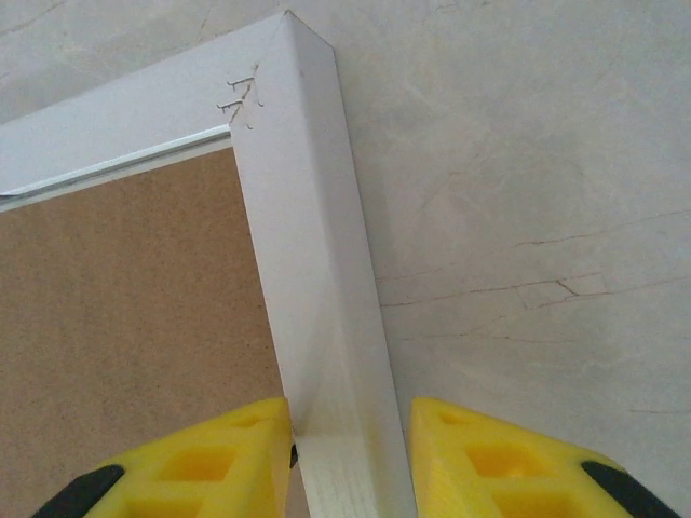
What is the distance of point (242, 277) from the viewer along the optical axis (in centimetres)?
11.1

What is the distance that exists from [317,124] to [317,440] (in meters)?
0.067

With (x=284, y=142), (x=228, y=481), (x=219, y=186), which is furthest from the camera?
(x=219, y=186)

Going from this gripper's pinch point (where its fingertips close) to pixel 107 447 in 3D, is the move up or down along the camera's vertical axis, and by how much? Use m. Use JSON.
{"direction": "down", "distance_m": 0.027}

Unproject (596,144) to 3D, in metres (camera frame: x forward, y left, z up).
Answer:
(0.089, -0.054, 0.025)

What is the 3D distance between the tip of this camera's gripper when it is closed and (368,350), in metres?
0.016

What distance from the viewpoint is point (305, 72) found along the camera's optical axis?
8.6 centimetres

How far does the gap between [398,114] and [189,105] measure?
0.048 meters

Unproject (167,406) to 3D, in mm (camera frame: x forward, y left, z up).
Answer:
(127, 52, -44)

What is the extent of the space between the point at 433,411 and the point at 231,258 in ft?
0.204

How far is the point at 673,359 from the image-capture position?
3.52 inches

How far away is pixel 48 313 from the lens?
0.447 ft

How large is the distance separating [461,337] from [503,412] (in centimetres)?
2.1

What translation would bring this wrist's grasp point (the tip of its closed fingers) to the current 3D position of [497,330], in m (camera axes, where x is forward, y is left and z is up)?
(0.008, -0.036, 0.018)

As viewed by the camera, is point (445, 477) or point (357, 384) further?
point (357, 384)

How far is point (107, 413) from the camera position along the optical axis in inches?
5.39

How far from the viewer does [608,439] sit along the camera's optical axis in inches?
3.79

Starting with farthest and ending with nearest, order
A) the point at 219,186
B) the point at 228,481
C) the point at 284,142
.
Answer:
the point at 219,186
the point at 284,142
the point at 228,481

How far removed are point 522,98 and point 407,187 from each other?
0.102ft

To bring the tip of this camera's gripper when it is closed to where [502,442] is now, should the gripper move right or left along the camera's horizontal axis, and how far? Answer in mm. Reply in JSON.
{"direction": "right", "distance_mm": 26}

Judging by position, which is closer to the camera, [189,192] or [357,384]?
[357,384]

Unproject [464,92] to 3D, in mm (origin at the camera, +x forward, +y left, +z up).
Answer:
(96, -28, 38)

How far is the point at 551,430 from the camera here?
100 mm

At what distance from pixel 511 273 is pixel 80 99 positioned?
112 millimetres

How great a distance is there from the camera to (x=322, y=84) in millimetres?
93

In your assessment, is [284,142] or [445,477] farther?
[284,142]

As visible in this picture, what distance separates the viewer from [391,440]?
98mm
